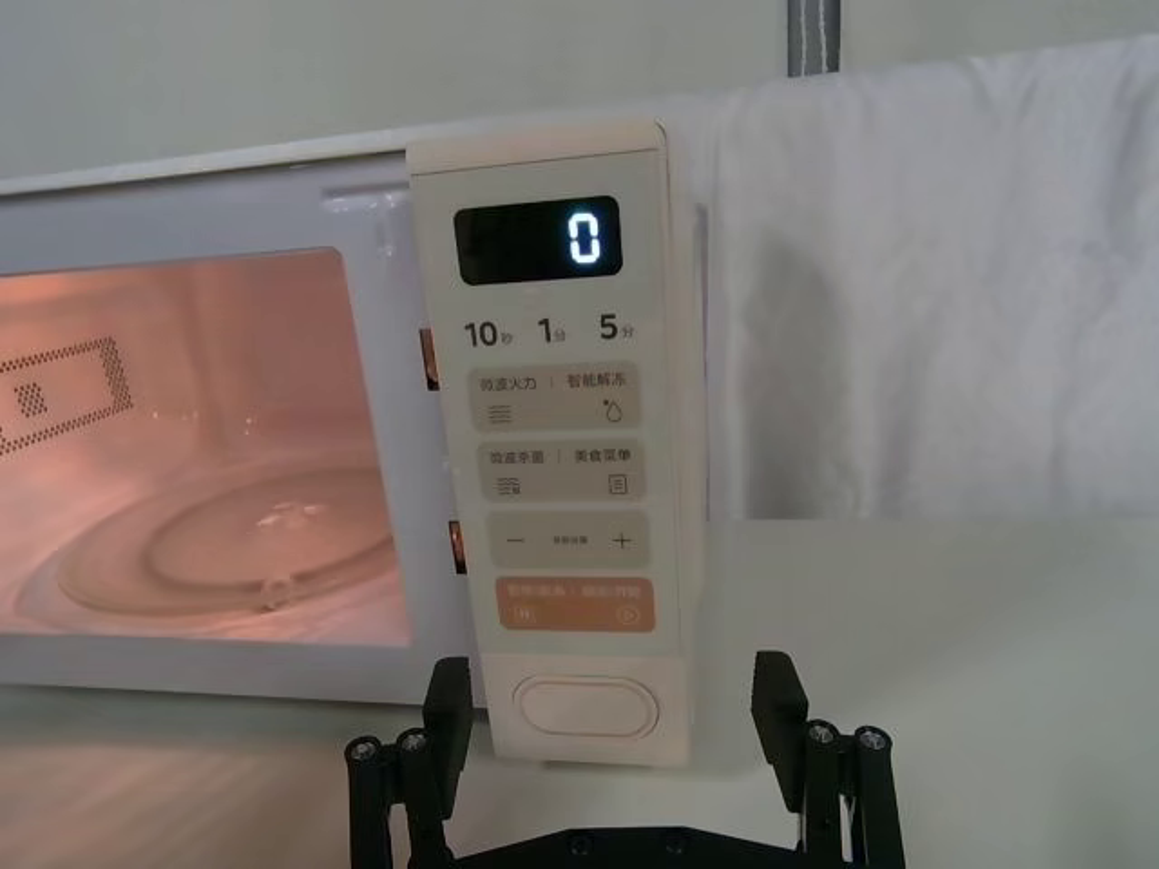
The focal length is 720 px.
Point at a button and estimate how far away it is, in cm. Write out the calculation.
Location: (584, 706)
Opposite edges: (518, 706), (658, 706)
Span in the image = 658 - 518 = 140 px
True span ~ 5.5 cm
Distance = focal length * true span / span in the image = 720 * 5.5 / 140 = 28.3 cm
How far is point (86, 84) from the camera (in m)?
0.719
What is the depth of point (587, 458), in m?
0.242
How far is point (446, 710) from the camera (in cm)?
15.5
